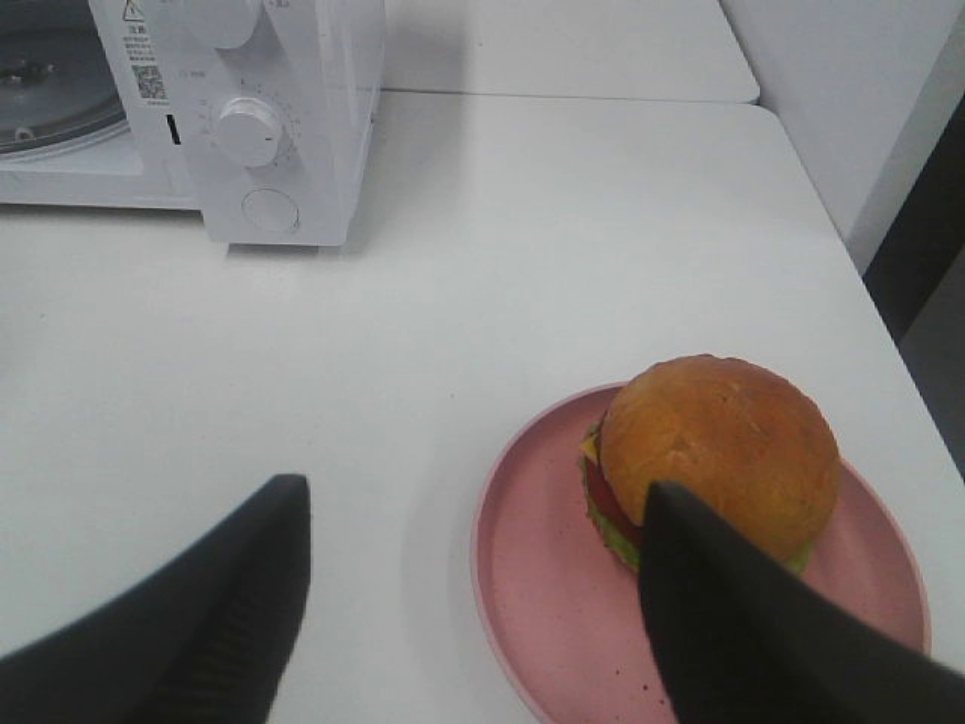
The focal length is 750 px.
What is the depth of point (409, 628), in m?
0.339
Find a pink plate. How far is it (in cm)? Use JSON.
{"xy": [536, 596], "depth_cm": 33.9}
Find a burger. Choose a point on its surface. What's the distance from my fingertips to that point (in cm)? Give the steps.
Where the fingertips would meet: at (484, 532), depth: about 12.0 cm
Burger: at (716, 454), depth: about 29.0 cm
Forward = object depth - fingertip depth = 29.0 - 12.0 = 17.0 cm
Right of the fingertips: about 8.9 cm
Down from the fingertips: about 1.4 cm
Total distance = sqrt(forward^2 + right^2 + down^2) = sqrt(17.0^2 + 8.9^2 + 1.4^2) = 19.2 cm
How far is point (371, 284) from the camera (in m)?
0.502
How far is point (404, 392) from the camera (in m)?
0.435
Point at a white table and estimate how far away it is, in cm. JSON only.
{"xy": [498, 288], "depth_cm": 49.7}
